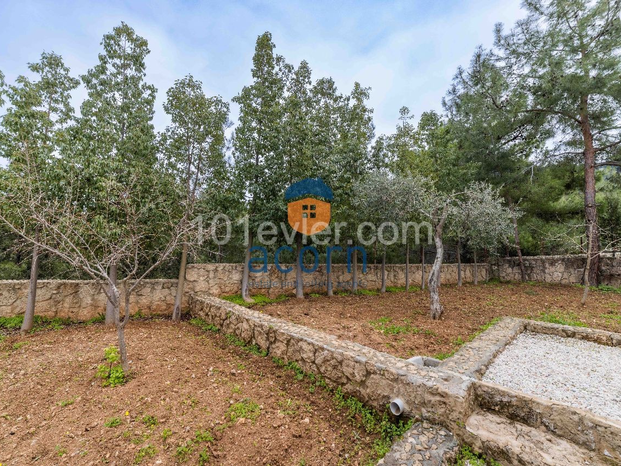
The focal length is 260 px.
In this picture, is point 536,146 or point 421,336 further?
point 536,146

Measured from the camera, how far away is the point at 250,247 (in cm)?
774

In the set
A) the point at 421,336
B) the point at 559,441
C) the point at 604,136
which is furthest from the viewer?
the point at 604,136

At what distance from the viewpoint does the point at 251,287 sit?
837 cm

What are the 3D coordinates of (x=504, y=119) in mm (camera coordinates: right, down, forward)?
(7662, -4499, 10371)

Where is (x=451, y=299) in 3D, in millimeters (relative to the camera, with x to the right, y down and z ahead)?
(4828, 2271, 8943)

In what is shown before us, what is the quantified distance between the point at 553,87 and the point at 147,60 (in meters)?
13.3

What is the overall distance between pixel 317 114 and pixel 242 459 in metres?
9.67

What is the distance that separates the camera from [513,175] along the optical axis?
11.6m

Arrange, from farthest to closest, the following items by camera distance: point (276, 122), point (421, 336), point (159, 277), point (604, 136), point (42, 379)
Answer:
point (604, 136), point (159, 277), point (276, 122), point (421, 336), point (42, 379)

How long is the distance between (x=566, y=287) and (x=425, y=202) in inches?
355

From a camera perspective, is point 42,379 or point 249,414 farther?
point 42,379

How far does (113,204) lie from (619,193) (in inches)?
749

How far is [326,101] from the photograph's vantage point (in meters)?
10.5

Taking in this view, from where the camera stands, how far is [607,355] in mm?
4587

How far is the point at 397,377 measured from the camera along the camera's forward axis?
9.67ft

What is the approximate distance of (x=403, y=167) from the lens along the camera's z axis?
9.46 metres

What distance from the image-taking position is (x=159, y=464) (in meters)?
2.27

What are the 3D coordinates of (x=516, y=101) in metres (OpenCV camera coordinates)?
(7.93, -5.06, 10.08)

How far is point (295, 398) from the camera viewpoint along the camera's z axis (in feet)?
11.1

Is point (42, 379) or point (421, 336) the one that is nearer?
point (42, 379)

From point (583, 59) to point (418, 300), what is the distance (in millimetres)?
10282

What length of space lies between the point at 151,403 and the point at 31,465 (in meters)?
1.00
